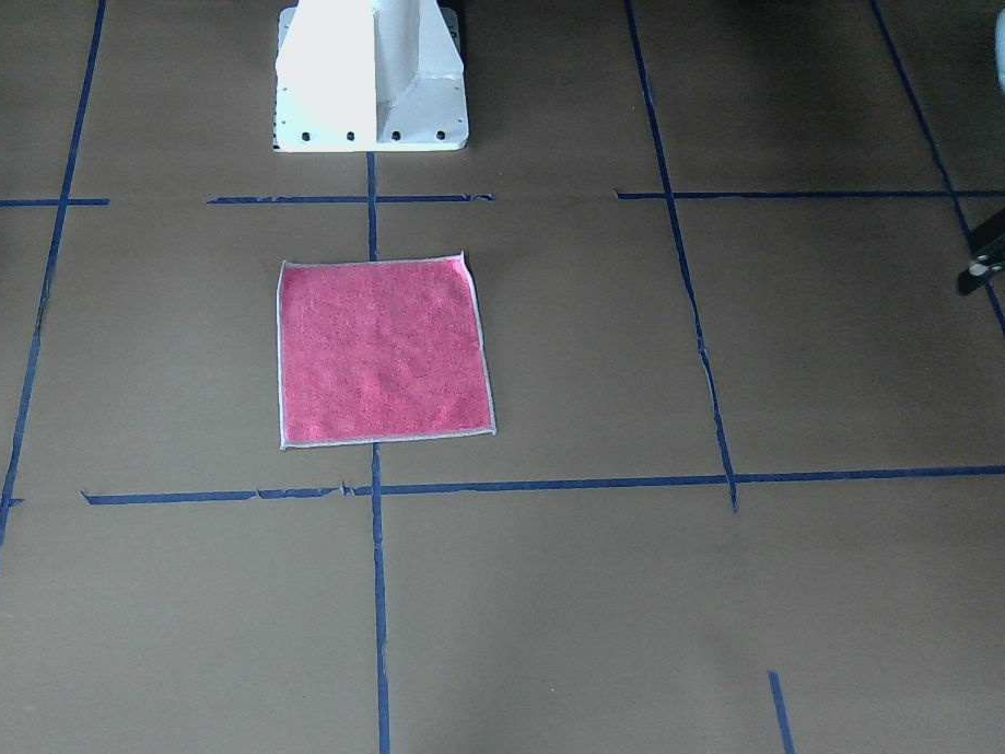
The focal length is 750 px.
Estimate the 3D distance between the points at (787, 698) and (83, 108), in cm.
111.9
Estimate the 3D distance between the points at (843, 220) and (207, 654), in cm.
95.9
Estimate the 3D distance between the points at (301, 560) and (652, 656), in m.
0.377
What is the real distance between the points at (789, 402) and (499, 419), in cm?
34.8
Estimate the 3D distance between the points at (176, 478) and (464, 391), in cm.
33.7
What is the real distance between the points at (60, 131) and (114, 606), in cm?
64.6
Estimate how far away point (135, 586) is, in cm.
78.3
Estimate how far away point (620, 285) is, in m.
0.960
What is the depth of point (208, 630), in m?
0.766
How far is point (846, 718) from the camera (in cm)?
75.5
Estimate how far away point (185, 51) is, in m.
1.084
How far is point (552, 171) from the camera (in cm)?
102.7
